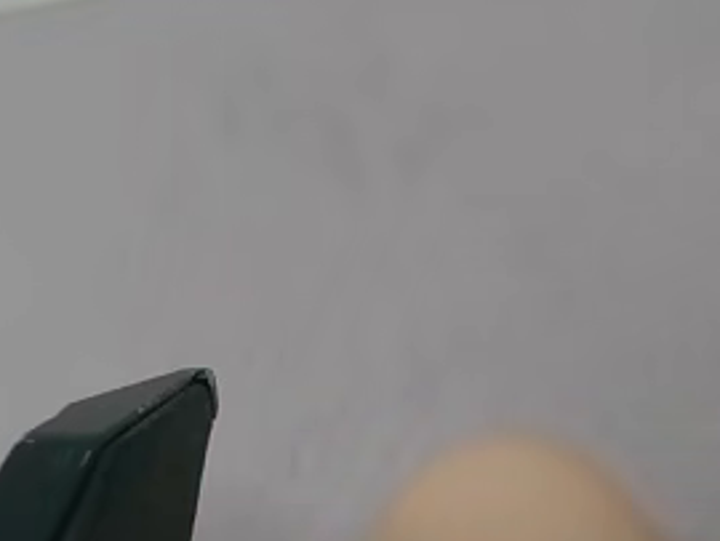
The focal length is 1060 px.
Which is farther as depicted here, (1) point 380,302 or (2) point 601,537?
(1) point 380,302

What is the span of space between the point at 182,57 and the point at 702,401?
12.5cm

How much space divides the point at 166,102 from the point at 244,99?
0.015 m

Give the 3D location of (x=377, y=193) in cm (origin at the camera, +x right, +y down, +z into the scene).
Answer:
(0.3, -1.3, 18.8)

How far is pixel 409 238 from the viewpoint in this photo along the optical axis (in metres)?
0.180

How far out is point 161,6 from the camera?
22.9 centimetres

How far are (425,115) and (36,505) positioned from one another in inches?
5.52

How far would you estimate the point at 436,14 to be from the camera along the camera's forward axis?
0.715ft

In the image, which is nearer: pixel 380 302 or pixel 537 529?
pixel 537 529

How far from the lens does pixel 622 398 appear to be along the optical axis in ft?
0.503

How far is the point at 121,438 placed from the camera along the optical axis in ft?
0.256

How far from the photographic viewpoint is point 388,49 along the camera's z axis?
21.2cm

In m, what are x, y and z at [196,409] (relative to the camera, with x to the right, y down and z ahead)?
(-0.015, 0.013, 0.097)

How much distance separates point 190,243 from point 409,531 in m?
0.086

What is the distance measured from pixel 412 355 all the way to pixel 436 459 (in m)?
0.020

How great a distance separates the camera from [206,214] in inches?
7.44

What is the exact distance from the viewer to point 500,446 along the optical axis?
0.139 meters

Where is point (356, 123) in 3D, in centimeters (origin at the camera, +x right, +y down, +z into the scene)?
(0.0, -2.7, 20.0)

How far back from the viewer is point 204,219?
0.189 m
